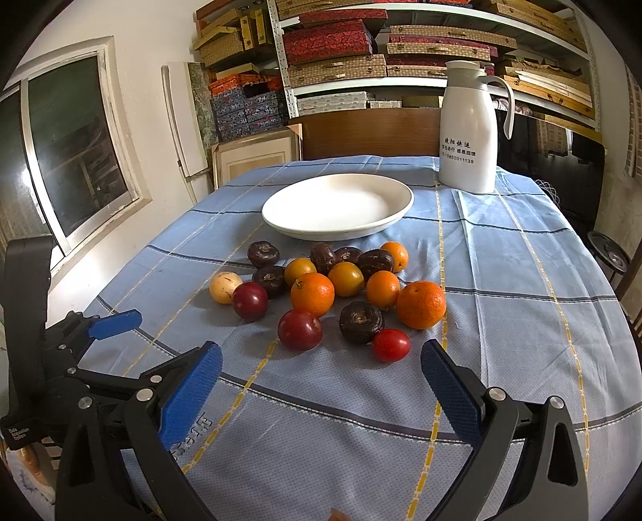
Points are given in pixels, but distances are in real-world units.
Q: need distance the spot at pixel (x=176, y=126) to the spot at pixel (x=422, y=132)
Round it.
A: 143 centimetres
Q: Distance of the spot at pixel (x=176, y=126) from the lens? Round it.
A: 113 centimetres
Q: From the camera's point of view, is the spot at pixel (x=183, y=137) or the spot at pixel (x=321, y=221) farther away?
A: the spot at pixel (x=183, y=137)
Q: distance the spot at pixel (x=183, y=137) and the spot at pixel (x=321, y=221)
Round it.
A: 143 centimetres
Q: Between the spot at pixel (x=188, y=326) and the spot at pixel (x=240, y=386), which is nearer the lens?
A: the spot at pixel (x=240, y=386)
